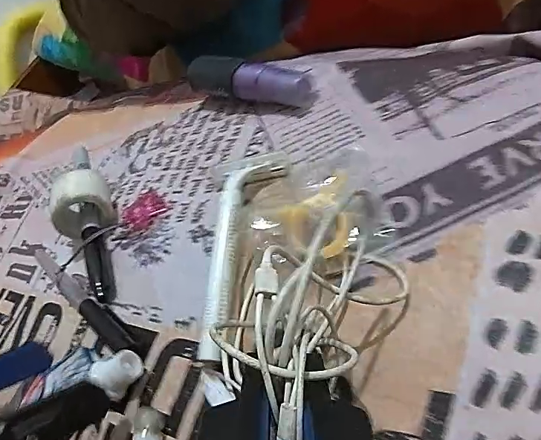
The photo places pixel 519,317 at a depth of 134 mm.
Weighing pixel 4,139 against pixel 189,183 for camera distance, the nearer is pixel 189,183.
The camera sees pixel 432,182 at a depth of 181 mm.
From where the picture was taken, pixel 489,180 is about 169 mm away.
From the viewpoint of this photo, pixel 435,412 is 129 mm away.
Measured from the camera, pixel 134,320 is 211 mm away.
